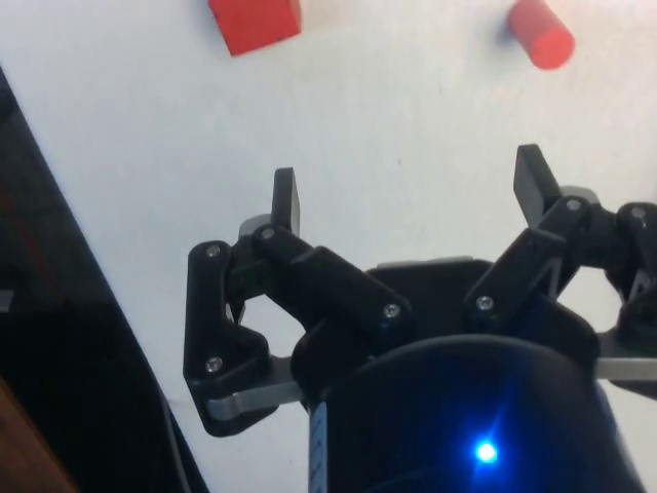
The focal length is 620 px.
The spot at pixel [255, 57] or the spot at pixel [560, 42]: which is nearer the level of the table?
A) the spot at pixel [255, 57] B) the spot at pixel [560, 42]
A
